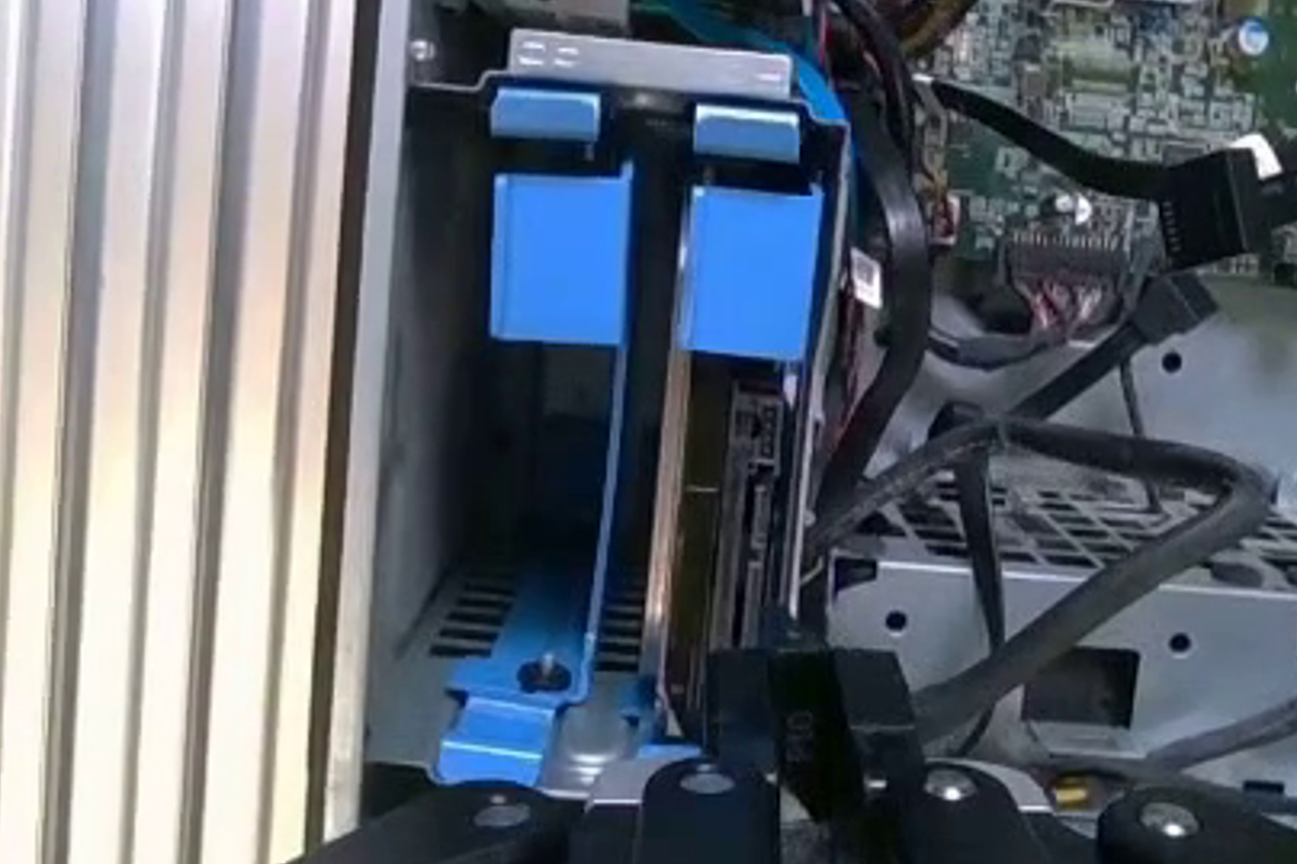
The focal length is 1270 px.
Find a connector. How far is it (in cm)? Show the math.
Pixel: (1215, 220)
Edge pixels: (1200, 158), (1221, 259)
Span in pixels = √((1221 - 1200)² + (259 - 158)²) = 103 px
Real span ≈ 1.3 cm
Depth = focal length × real span / span in pixels = 1270 × 1.3 / 103 = 16.0 cm
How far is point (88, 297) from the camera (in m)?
0.352
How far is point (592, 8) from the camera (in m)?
0.247
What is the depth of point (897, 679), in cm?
15.3
